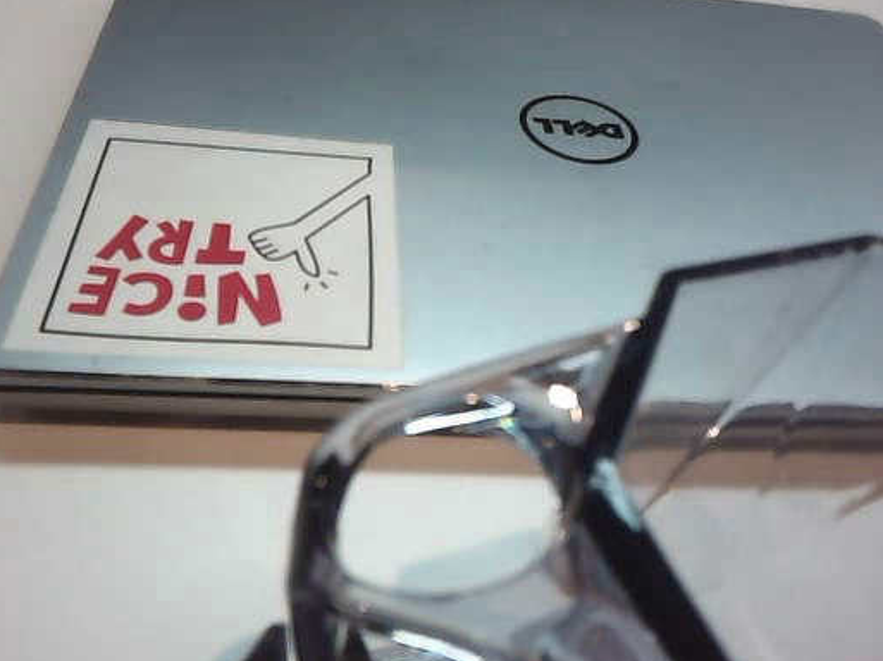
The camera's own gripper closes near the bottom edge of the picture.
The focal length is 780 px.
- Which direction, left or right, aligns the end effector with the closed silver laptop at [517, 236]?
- Confirmed: right.
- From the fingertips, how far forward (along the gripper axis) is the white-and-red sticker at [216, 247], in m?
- Estimated 0.124 metres.
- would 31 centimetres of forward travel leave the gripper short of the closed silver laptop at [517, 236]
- Nope
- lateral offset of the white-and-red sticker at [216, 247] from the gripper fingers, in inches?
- From here, 1.5 inches left.
